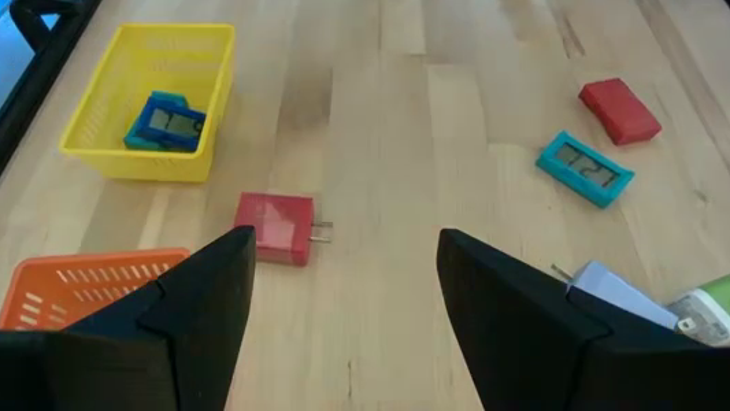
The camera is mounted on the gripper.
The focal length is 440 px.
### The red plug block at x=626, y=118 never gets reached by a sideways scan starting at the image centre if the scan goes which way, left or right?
left

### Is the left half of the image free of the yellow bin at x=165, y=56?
no

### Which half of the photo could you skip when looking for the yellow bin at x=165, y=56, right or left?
right

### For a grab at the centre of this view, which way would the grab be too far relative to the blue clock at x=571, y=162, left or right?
left

